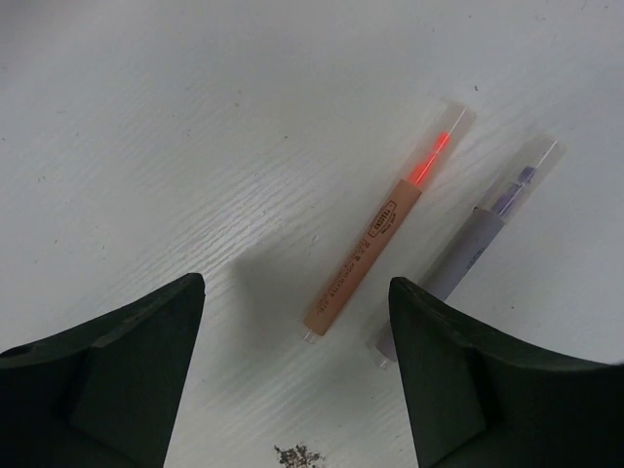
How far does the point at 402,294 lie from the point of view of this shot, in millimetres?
128mm.
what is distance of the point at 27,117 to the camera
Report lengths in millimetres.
177mm.
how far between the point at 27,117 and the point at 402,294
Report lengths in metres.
0.187m.
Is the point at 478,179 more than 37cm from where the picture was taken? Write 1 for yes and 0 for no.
0
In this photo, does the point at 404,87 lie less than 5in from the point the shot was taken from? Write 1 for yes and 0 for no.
0
